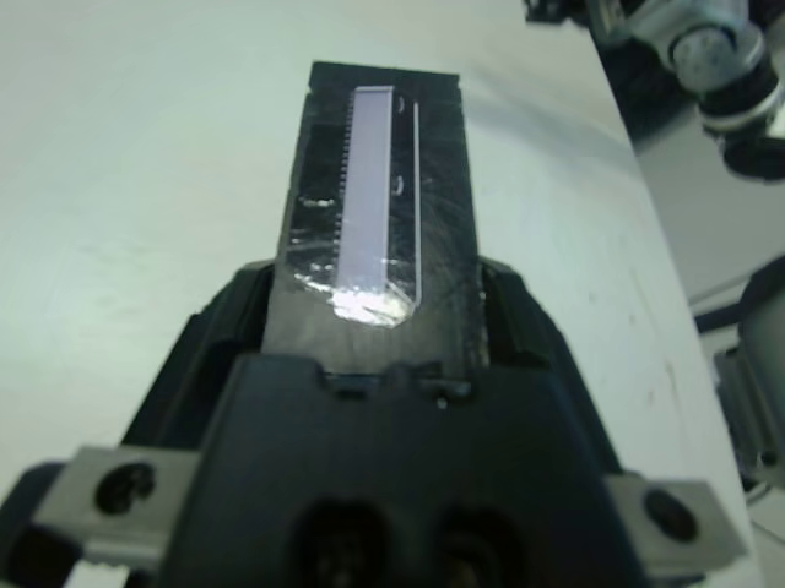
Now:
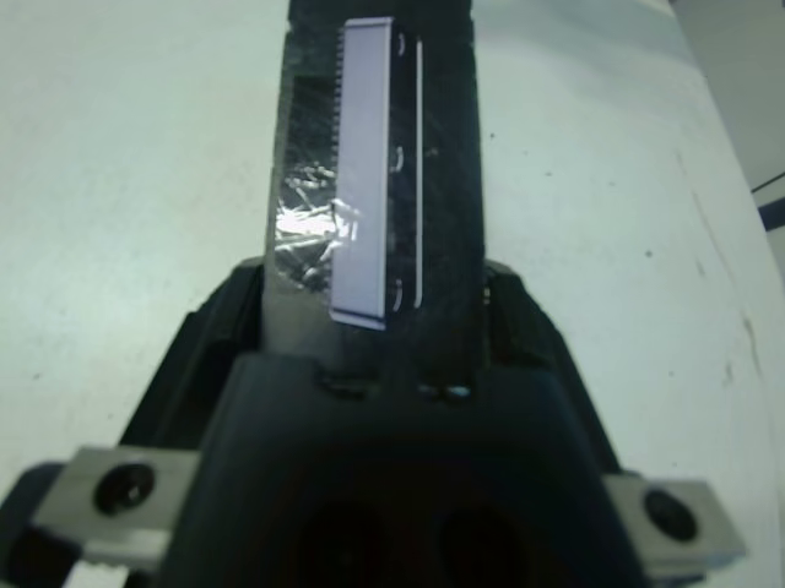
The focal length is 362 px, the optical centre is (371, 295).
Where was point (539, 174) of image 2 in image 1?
[517, 226]
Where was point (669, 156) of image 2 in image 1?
[615, 242]
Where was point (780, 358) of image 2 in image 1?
[697, 401]
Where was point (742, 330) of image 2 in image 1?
[664, 371]
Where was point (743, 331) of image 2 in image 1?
[665, 372]
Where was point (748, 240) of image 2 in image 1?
[675, 313]
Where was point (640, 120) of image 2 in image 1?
[596, 214]
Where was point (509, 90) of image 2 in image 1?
[503, 171]
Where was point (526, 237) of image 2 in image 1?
[503, 261]
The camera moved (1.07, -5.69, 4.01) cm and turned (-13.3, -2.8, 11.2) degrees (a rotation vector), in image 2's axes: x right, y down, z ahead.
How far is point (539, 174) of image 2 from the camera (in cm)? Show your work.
Match in image 1: (517, 226)
Lens distortion: small
Without the rotation = (517, 226) rotated by (13.3, 2.8, -11.2) degrees = (525, 98)
Shift in y = 98 - 174 = -76 px
Pixels from centre = 98 - 295 = -197 px
Depth = (focal length * move down - pixels from centre * move ahead) / shift = (362 * (-5.69) - (-197) * 4.01) / (-76) = (-2059.78 - (-789.97)) / (-76) = -1269.81 / (-76) = 16.7 cm
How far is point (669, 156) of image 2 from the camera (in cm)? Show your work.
Match in image 1: (615, 242)
Lens distortion: small
Without the rotation = (615, 242) rotated by (13.3, 2.8, -11.2) degrees = (638, 92)
Shift in y = 92 - 156 = -64 px
Pixels from centre = 92 - 295 = -203 px
Depth = (focal length * move down - pixels from centre * move ahead) / shift = (362 * (-5.69) - (-203) * 4.01) / (-64) = (-2059.78 - (-814.03)) / (-64) = -1245.75 / (-64) = 19.5 cm
